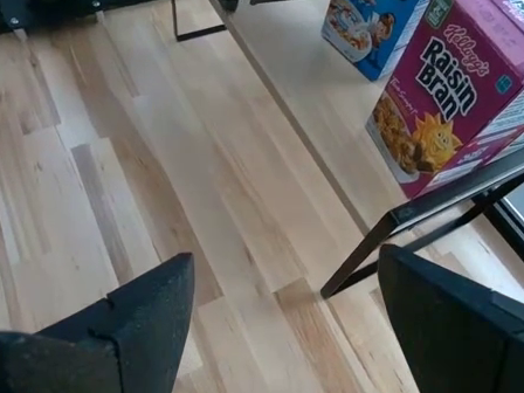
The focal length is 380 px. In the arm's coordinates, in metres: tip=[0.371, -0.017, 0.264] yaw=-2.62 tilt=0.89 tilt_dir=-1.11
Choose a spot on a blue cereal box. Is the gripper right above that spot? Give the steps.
Blue cereal box: at (374, 15)
Going straight down, the gripper lands at: (245, 366)
Error right in the picture ≈ 0.089 m
Error up in the picture ≈ 0.230 m
Picture right, in the arm's axes = (cos(yaw), sin(yaw)) = (cos(-2.62), sin(-2.62)) = (-0.867, -0.498)
Picture up, in the arm's axes = (-sin(yaw), cos(yaw)) = (0.498, -0.867)
Move = error right × picture right + error up × picture up = 0.089 × (-0.867, -0.498) + 0.230 × (0.498, -0.867) = (0.037, -0.244) m
New position = tip + move = (0.371, -0.017) + (0.037, -0.244) = (0.408, -0.261) m
Distance to move = √(0.037² + (-0.244)²) = 0.247 m
Lined up (within 0.02 m)? 0.247 ≥ 0.02, so no
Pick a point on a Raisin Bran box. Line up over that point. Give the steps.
Raisin Bran box: at (491, 62)
Going straight down, the gripper lands at: (245, 366)
Error right in the picture ≈ 0.105 m
Error up in the picture ≈ 0.107 m
Picture right, in the arm's axes = (cos(yaw), sin(yaw)) = (cos(-2.62), sin(-2.62)) = (-0.867, -0.498)
Picture up, in the arm's axes = (-sin(yaw), cos(yaw)) = (0.498, -0.867)
Move = error right × picture right + error up × picture up = 0.105 × (-0.867, -0.498) + 0.107 × (0.498, -0.867) = (-0.038, -0.145) m
New position = tip + move = (0.371, -0.017) + (-0.038, -0.145) = (0.333, -0.162) m
Distance to move = √((-0.038)² + (-0.145)²) = 0.150 m
Lined up before the move (within 0.02 m)? 0.150 ≥ 0.02, so no
